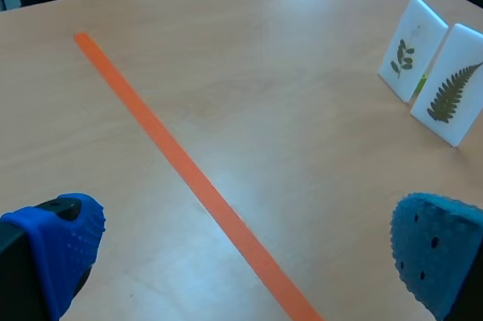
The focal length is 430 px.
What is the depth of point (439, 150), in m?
0.433
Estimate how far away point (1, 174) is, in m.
0.367
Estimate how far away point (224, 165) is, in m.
0.393
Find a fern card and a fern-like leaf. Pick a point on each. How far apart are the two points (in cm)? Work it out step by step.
Fern card: pixel (472, 63), depth ≈ 39.8 cm
Fern-like leaf: pixel (443, 106), depth ≈ 43.6 cm
Gap across the image ≈ 3.4 cm
Depth gap = 43.6 - 39.8 = 3.8 cm
Total distance = sqrt(gap across the image^2 + depth gap^2) = sqrt(3.4^2 + 3.8^2) = 5.1 cm
